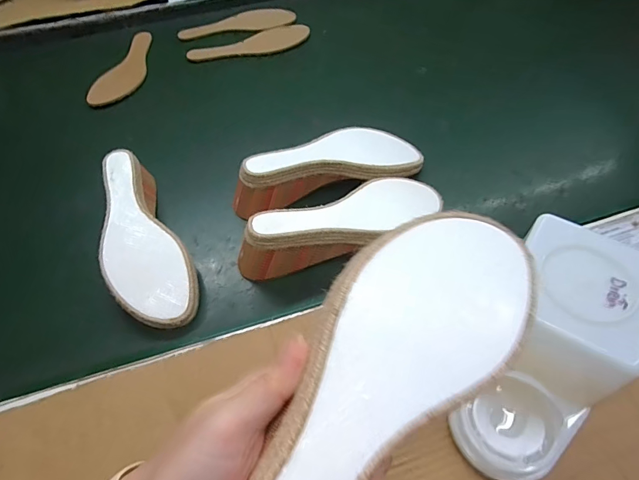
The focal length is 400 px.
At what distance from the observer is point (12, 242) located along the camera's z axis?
0.516 m

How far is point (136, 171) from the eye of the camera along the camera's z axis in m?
0.499

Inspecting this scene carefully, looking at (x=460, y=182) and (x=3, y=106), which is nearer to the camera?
(x=460, y=182)

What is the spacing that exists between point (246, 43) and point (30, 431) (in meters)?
0.696

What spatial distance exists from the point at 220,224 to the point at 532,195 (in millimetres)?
401

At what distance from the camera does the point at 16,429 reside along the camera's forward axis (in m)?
0.354

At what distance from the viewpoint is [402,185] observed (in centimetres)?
48.8

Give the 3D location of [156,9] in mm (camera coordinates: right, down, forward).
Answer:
(-355, -501, 858)

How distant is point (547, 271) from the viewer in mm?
309

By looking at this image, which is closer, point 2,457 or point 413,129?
point 2,457

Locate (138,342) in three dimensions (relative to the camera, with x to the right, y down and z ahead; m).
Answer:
(-0.188, 0.106, 0.414)

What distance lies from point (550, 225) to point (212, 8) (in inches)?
32.29

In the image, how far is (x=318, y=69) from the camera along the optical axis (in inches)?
28.14

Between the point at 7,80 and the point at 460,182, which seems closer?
the point at 460,182

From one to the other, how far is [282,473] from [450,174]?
46.1 centimetres

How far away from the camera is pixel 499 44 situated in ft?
2.503

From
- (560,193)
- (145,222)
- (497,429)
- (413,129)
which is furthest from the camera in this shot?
(413,129)

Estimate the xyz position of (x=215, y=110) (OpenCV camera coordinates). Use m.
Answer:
(-0.176, -0.219, 0.671)

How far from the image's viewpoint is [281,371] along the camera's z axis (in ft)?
0.626

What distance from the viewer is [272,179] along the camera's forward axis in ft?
1.587

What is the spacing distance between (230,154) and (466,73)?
43.4 cm

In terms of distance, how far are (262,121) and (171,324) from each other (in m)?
0.372

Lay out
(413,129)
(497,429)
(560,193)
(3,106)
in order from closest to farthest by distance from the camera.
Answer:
(497,429)
(560,193)
(413,129)
(3,106)
